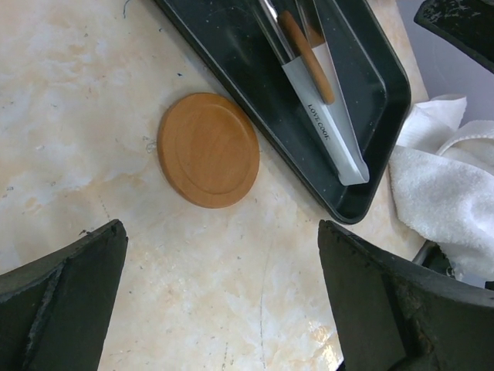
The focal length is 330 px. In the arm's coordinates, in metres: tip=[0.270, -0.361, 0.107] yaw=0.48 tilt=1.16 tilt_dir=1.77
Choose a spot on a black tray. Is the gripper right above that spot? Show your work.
Black tray: pixel (217, 26)
Where the gripper would land: (147, 237)
Offset right in the image ~ 0.049 m
Offset up in the image ~ 0.177 m
Image right, in the arm's axes = (cos(yaw), sin(yaw)) = (cos(0.48), sin(0.48)) = (0.887, 0.462)
Image up, in the arm's axes = (-sin(yaw), cos(yaw)) = (-0.462, 0.887)
Move = offset right * image right + offset up * image up = 0.049 * (0.887, 0.462) + 0.177 * (-0.462, 0.887) = (-0.038, 0.180) m
Target = tip + move = (0.270, -0.361) + (-0.038, 0.180) = (0.232, -0.181) m
Distance to move = sqrt((-0.038)**2 + 0.180**2) = 0.184 m
Lined up (within 0.02 m)? 0.184 >= 0.02, so no
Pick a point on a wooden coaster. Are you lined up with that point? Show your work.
Wooden coaster: pixel (208, 146)
Where the gripper would land: (147, 237)
Offset right in the image ~ 0.042 m
Offset up in the image ~ 0.070 m
Image right, in the arm's axes = (cos(yaw), sin(yaw)) = (cos(0.48), sin(0.48)) = (0.887, 0.462)
Image up, in the arm's axes = (-sin(yaw), cos(yaw)) = (-0.462, 0.887)
Move = offset right * image right + offset up * image up = 0.042 * (0.887, 0.462) + 0.070 * (-0.462, 0.887) = (0.005, 0.081) m
Target = tip + move = (0.270, -0.361) + (0.005, 0.081) = (0.275, -0.280) m
Distance to move = sqrt(0.005**2 + 0.081**2) = 0.081 m
Lined up (within 0.02 m)? 0.081 >= 0.02, so no
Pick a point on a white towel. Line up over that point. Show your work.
White towel: pixel (467, 171)
Where the gripper would land: (147, 237)
Offset right in the image ~ 0.348 m
Offset up in the image ~ 0.081 m
Image right, in the arm's axes = (cos(yaw), sin(yaw)) = (cos(0.48), sin(0.48)) = (0.887, 0.462)
Image up, in the arm's axes = (-sin(yaw), cos(yaw)) = (-0.462, 0.887)
Move = offset right * image right + offset up * image up = 0.348 * (0.887, 0.462) + 0.081 * (-0.462, 0.887) = (0.271, 0.233) m
Target = tip + move = (0.270, -0.361) + (0.271, 0.233) = (0.541, -0.128) m
Distance to move = sqrt(0.271**2 + 0.233**2) = 0.357 m
Lined up to begin with (within 0.02 m)? 0.357 >= 0.02, so no
